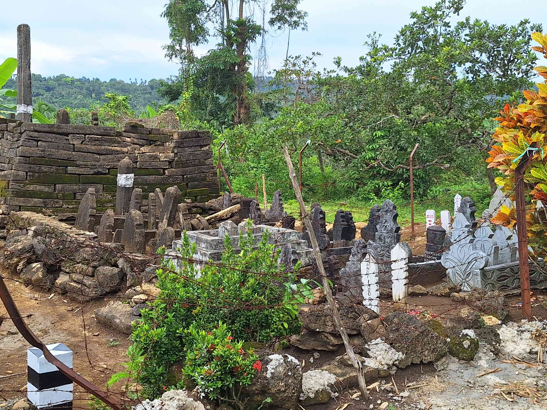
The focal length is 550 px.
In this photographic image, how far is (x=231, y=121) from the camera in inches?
838

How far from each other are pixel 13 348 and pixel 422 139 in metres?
11.2

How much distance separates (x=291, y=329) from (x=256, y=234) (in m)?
2.67

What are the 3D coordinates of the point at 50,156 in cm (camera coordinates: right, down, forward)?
(-373, -82, 908)

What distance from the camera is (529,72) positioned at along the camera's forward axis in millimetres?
12664

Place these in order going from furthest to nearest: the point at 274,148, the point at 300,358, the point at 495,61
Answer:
the point at 274,148 > the point at 495,61 > the point at 300,358

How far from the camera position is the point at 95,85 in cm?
4245

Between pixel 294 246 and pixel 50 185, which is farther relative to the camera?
pixel 50 185

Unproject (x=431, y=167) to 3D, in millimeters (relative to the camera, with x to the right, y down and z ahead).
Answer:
(4175, -991, 14542)

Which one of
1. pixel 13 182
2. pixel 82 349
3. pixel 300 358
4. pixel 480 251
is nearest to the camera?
pixel 300 358

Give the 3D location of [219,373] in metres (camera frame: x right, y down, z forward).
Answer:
(-0.30, 0.92, 2.99)

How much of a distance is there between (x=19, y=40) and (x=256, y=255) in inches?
360

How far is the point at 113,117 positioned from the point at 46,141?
31.2 feet

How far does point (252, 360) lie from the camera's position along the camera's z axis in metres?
3.08

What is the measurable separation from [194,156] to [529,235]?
6440 mm

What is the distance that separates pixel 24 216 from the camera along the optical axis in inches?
322

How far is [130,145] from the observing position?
9.78m

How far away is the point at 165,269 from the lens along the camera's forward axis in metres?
3.62

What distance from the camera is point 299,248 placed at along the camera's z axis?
6606 millimetres

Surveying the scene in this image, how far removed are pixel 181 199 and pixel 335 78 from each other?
25.4 feet

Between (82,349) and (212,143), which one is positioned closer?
(82,349)

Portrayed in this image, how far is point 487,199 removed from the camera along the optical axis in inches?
524

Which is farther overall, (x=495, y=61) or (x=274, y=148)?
(x=274, y=148)
